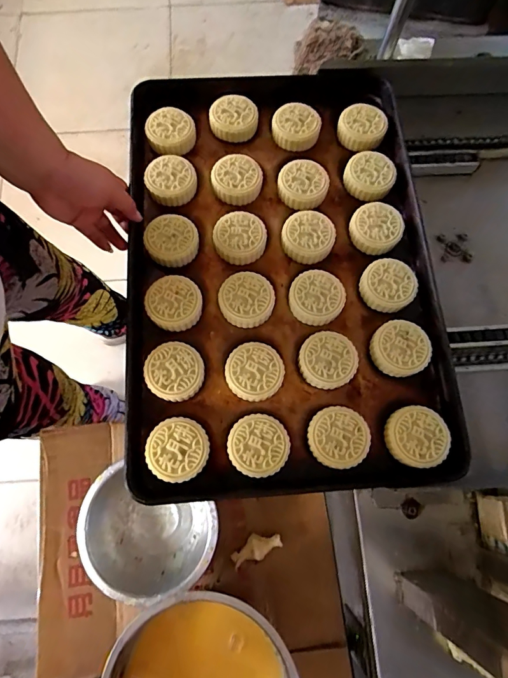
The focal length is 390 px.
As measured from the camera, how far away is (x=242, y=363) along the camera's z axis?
47.4 centimetres

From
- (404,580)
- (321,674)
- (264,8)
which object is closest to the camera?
(404,580)

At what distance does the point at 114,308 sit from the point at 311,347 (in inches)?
27.67

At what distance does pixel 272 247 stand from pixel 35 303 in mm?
443

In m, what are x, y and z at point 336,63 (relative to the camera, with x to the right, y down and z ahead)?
(0.130, -0.435, 0.621)

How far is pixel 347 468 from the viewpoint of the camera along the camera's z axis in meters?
0.447

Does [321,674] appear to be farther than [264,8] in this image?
No

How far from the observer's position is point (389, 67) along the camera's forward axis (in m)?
0.626

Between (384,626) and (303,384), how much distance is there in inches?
14.24

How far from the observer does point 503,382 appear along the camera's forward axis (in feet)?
1.763

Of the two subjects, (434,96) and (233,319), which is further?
(434,96)

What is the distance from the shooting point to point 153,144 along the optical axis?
0.573 meters

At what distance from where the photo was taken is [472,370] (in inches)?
20.63

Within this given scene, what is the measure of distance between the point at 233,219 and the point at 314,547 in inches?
18.77

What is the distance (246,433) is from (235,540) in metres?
0.215

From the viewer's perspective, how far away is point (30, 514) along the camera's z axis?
1.055m

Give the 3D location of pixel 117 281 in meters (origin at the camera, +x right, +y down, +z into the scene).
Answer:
(-0.427, -0.181, 1.227)

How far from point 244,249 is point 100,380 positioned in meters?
0.809

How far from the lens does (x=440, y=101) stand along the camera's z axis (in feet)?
2.238

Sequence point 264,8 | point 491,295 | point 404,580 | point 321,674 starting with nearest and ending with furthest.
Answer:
point 404,580 < point 321,674 < point 491,295 < point 264,8

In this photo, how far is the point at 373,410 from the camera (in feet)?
1.595

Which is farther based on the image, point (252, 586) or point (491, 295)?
point (491, 295)

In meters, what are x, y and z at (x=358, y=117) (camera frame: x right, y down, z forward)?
(0.155, -0.328, 0.583)
